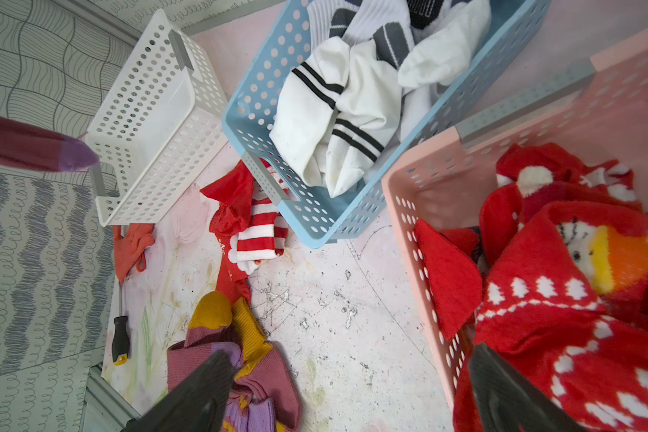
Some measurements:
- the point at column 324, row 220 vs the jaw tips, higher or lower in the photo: higher
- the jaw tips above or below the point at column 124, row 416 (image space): above
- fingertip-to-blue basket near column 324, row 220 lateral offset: left 1.1 inches
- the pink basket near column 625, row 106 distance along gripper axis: 6.0 inches
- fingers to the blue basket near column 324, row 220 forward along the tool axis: 7.3 inches
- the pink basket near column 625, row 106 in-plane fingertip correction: right 8.6 inches, then up 2.9 inches
